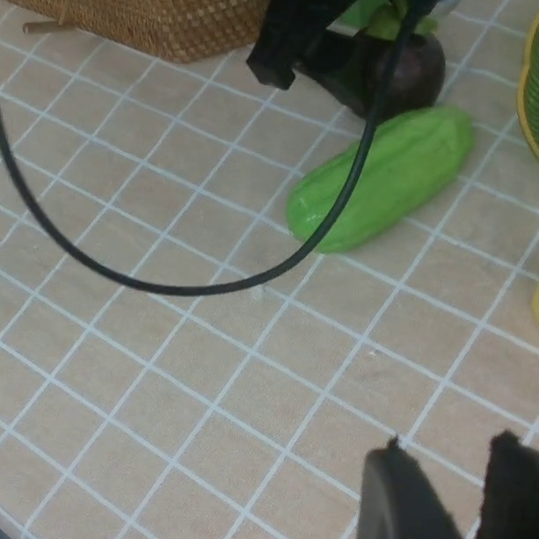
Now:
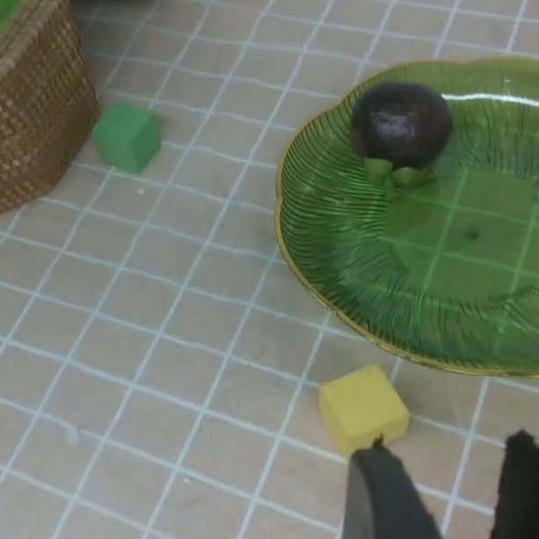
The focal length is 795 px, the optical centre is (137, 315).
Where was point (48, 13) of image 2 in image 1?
out of view
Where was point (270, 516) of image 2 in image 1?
[459, 401]
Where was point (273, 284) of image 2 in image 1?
[500, 162]
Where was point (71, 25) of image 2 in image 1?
out of view
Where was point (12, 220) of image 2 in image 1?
[217, 66]
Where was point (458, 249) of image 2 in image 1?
out of view
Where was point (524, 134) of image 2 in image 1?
out of view
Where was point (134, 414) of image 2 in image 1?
[325, 279]
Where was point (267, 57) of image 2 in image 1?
out of view
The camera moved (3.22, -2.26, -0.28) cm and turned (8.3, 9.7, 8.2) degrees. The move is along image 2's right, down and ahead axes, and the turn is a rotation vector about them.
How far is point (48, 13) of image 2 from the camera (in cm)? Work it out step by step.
Same point in image 1: out of view, so can't triangulate
Estimated depth ≈ 51.9 cm
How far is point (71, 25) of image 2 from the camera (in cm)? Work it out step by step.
Same point in image 1: out of view, so can't triangulate
Estimated depth ≈ 54.9 cm
